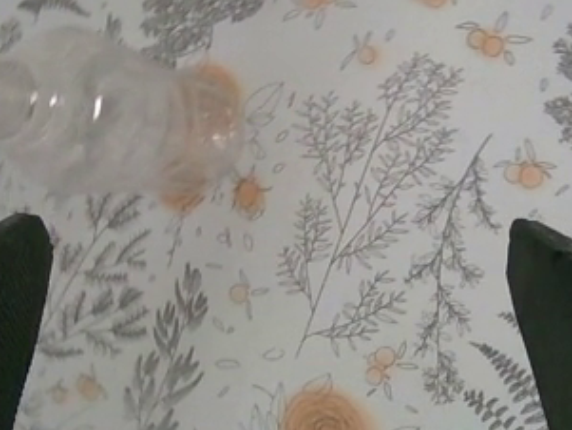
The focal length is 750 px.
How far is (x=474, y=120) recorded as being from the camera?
0.34 meters

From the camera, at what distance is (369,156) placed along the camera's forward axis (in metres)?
0.36

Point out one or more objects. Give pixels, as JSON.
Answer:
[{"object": "plain clear bottle", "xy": [94, 117]}]

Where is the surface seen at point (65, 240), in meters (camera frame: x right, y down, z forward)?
(-0.121, 0.014, 0.408)

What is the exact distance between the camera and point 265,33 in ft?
1.22

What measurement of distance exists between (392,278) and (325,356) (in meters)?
0.05

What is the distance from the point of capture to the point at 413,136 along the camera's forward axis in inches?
13.74

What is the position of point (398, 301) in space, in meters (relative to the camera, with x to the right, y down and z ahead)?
(0.052, 0.039, 0.352)

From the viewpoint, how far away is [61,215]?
409mm

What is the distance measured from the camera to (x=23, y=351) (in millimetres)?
139

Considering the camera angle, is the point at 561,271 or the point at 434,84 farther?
the point at 434,84

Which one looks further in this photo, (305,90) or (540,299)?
(305,90)

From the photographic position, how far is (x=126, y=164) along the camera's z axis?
287 millimetres

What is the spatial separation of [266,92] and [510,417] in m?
0.19

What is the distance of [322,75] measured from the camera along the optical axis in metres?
0.36

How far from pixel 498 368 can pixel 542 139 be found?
103mm

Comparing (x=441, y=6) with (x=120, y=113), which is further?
(x=441, y=6)

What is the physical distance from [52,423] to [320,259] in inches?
6.89
